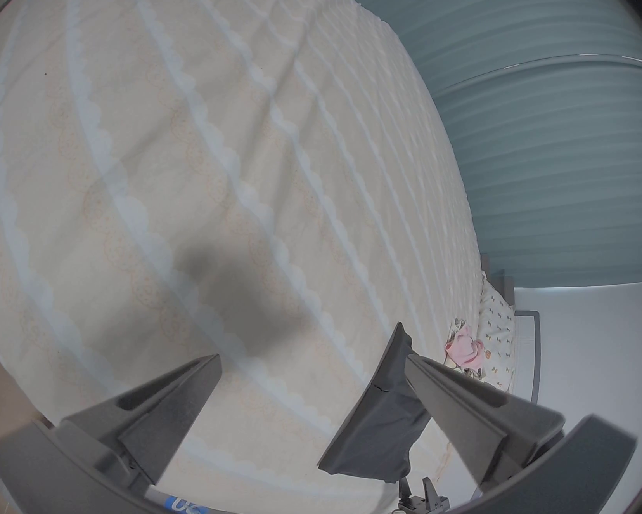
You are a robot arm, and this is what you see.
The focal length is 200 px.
- d(point (176, 202), point (349, 341)) (millimetres): 209
- d(point (318, 333), point (405, 138)) (millimetres): 431
- d(point (376, 86), point (282, 358)) (millimetres): 496
- point (176, 202) distance to camera (millimetres): 109
- distance camera to point (405, 138) (millimetres): 386
